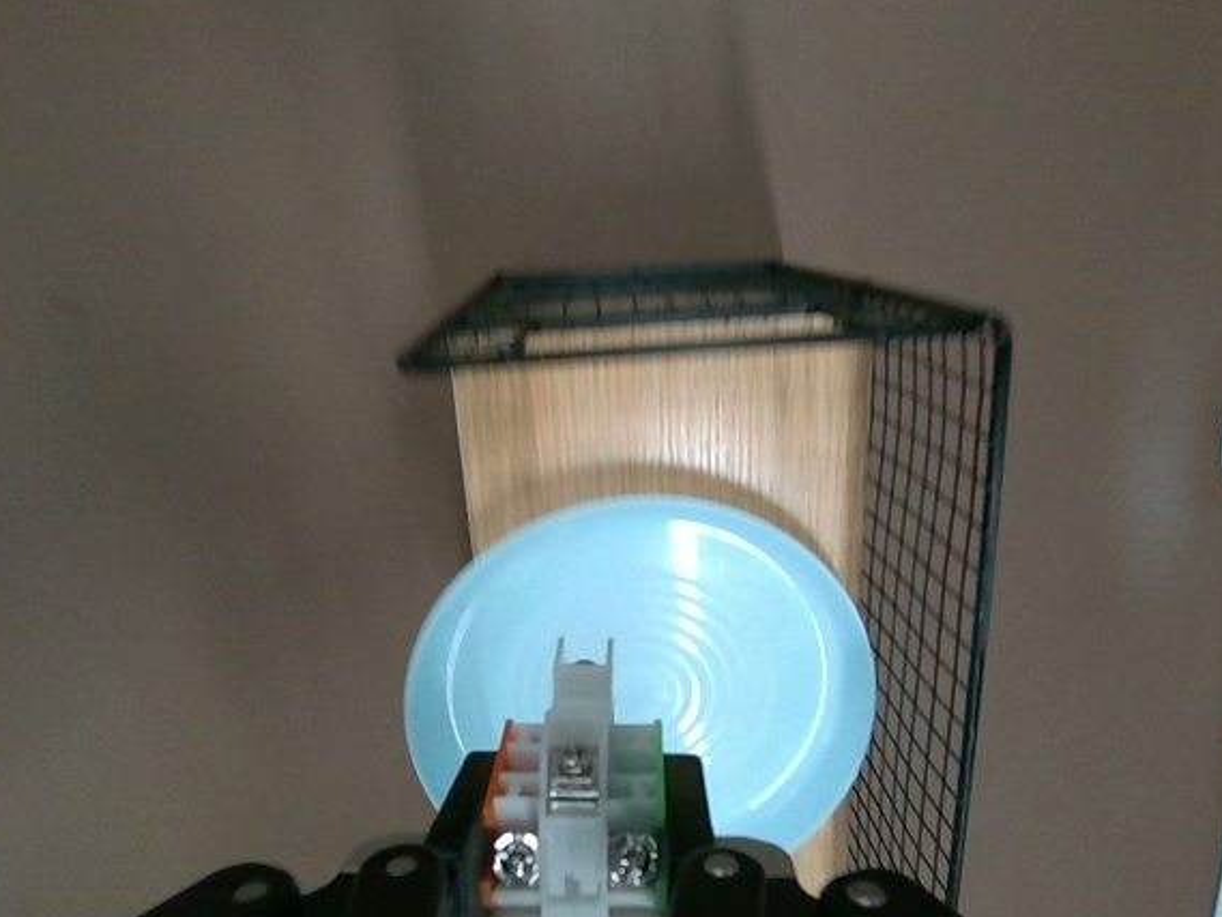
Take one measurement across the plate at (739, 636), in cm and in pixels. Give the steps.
Actual size ≈ 17.9 cm
Edges: (419, 633), (875, 691)
Apparent size = √((875 - 419)² + (691 - 633)²) = 460 px
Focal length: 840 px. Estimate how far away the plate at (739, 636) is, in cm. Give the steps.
Distance = focal length × actual size / apparent size = 840 × 17.9 / 460 = 32.7 cm
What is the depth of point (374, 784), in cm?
53.5
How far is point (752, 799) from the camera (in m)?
0.364
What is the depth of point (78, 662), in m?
0.494
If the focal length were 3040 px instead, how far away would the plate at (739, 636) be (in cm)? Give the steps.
Distance = focal length × actual size / apparent size = 3040 × 17.9 / 460 = 118.3 cm
